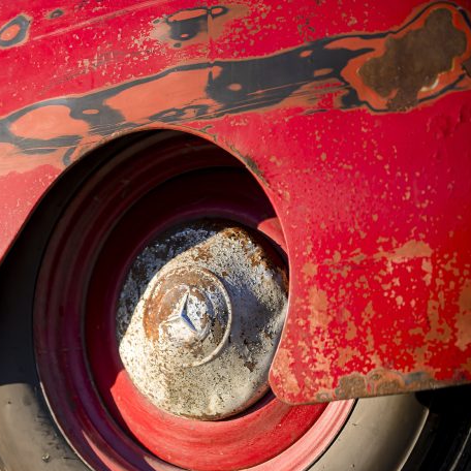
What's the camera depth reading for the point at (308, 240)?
about 123 cm
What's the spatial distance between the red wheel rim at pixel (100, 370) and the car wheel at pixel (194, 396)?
about 15 cm
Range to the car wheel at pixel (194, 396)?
about 137 cm
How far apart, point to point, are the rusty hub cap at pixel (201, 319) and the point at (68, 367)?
about 21 cm
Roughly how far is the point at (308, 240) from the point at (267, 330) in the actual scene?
about 15 cm
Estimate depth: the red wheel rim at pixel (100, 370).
about 147 cm
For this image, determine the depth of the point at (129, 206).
about 145 cm
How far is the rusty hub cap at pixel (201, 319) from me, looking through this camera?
about 135 cm
